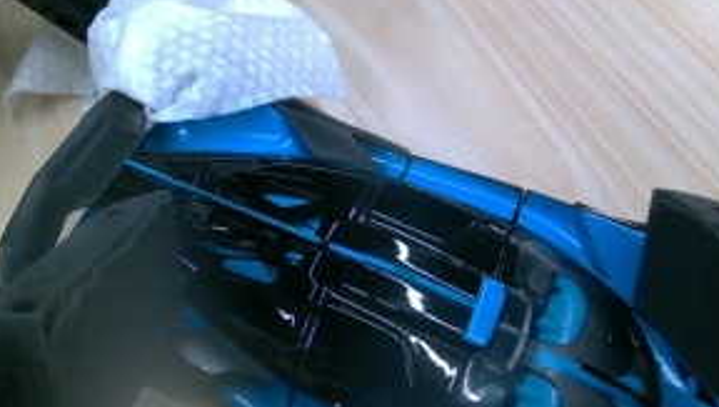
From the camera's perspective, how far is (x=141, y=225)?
2.85 inches

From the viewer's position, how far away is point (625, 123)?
0.144 m

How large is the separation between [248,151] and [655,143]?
0.342 ft

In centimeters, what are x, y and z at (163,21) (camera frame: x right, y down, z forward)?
(-4.2, -3.9, 11.6)

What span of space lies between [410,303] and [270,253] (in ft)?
0.087

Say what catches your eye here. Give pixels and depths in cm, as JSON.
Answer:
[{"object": "wipe", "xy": [210, 51], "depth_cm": 11.6}]

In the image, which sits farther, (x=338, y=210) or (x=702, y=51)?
(x=702, y=51)

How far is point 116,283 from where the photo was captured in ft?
0.218

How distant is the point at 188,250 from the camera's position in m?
0.102

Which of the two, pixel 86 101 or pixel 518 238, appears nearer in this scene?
pixel 518 238

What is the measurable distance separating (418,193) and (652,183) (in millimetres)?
71

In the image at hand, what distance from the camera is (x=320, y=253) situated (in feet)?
0.307

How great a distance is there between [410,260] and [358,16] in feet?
0.339

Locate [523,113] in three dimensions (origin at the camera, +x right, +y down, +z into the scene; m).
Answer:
(0.045, -0.025, 0.147)

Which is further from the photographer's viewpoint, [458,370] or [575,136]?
[575,136]

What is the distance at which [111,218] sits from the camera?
0.074 m

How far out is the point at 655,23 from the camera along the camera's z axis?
16.1cm

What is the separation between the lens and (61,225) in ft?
0.342
